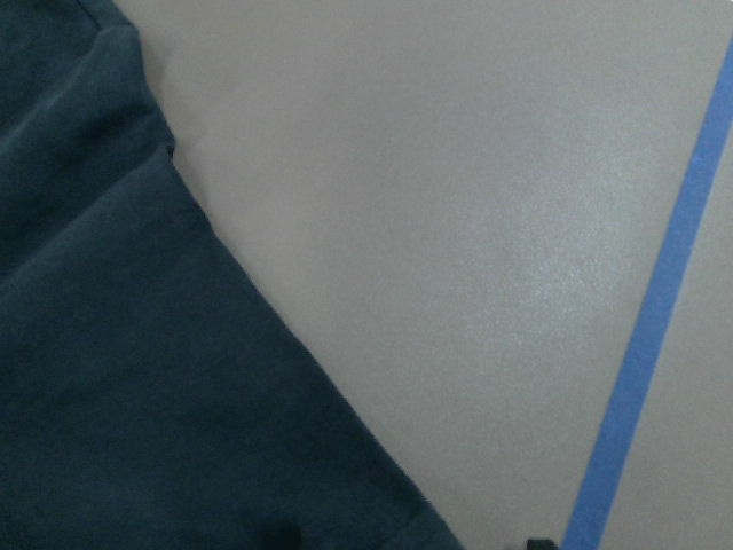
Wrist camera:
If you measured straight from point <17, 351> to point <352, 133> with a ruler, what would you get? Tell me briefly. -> 13.5 centimetres or so.
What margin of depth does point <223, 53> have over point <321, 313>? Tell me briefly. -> 3.7 centimetres behind.
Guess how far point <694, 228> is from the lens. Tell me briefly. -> Roughly 18.8 centimetres.
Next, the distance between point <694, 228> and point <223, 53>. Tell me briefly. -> About 19.1 centimetres apart.
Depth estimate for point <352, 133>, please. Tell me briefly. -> Maybe 20.1 centimetres.
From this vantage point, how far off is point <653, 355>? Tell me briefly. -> Estimated at 17.2 centimetres.
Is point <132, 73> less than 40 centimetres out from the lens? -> Yes
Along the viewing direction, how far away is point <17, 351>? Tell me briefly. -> Around 16.8 centimetres.
